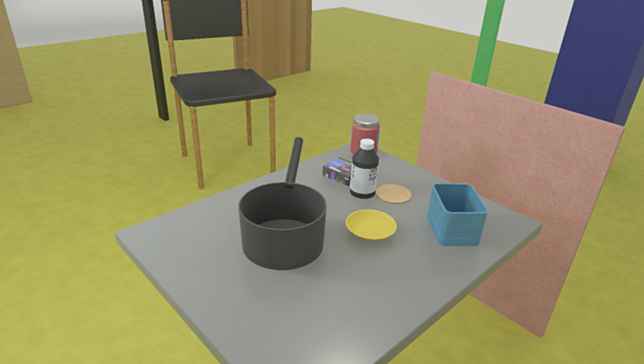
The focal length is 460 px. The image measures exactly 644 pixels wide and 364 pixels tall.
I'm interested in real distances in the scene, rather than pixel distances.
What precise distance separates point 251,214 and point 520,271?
1005 mm

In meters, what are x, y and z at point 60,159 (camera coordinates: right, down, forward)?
(-1.413, -0.121, 2.506)

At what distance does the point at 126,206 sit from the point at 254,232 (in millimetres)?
1513

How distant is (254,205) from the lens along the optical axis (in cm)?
95.6

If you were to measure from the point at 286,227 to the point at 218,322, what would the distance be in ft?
0.916

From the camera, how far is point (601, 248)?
1.996 metres

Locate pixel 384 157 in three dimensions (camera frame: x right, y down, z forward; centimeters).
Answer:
(17.5, -6.9, 129.7)

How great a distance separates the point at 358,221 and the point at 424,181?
270mm

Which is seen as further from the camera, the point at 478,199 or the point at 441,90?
the point at 441,90

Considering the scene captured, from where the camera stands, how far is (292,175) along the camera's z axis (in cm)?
98.6

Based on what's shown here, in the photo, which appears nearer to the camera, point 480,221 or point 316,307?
point 316,307

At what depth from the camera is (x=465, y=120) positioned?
4.914ft

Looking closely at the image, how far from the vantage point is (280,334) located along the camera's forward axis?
0.740m

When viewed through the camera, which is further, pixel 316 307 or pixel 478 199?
pixel 478 199

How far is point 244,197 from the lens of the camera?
919 mm

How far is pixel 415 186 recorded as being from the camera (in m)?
1.160

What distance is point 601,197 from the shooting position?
7.773ft
